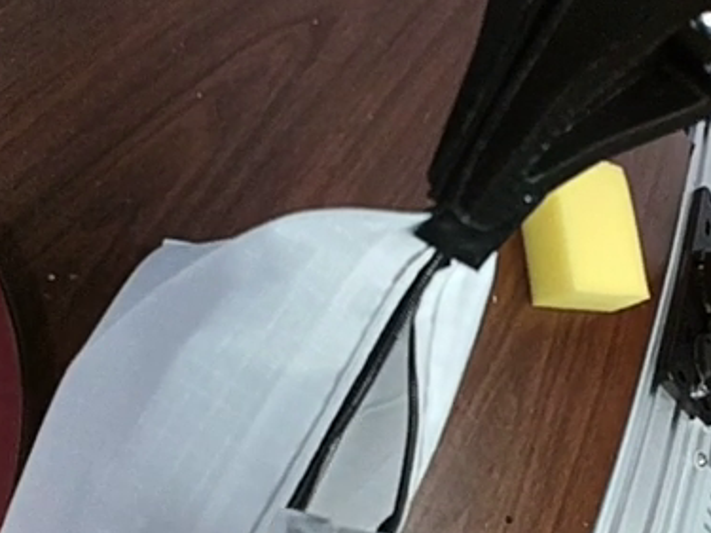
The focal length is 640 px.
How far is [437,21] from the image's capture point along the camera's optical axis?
1.162 ft

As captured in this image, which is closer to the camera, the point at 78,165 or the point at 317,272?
the point at 317,272

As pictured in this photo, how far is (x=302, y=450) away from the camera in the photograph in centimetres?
12.4

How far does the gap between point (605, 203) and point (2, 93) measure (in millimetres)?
303

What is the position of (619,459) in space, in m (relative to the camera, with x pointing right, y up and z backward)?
(0.147, -0.111, -0.329)

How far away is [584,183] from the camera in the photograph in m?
0.332

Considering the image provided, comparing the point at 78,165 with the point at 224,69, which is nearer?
the point at 78,165

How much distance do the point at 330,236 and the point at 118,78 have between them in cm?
15.0

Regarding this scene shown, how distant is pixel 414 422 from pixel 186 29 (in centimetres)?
20.3

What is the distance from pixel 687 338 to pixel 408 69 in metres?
0.253

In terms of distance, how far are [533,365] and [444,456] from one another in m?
0.076

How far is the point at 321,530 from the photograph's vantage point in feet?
0.286

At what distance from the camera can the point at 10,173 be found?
20.7cm

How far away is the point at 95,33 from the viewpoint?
0.780 feet

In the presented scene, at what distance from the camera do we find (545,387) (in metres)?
0.314

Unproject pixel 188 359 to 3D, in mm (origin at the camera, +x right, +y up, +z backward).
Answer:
(-35, -19, -129)

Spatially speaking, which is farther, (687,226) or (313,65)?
(687,226)

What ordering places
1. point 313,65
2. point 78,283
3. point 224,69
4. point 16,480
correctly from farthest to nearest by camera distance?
point 313,65
point 224,69
point 78,283
point 16,480

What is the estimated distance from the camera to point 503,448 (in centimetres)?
28.8

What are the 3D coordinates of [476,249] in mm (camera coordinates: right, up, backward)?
(28, 4, -147)

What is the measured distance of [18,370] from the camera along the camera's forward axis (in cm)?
17.4

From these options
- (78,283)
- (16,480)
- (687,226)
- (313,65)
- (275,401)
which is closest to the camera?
(275,401)

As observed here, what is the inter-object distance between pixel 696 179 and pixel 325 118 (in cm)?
36.0
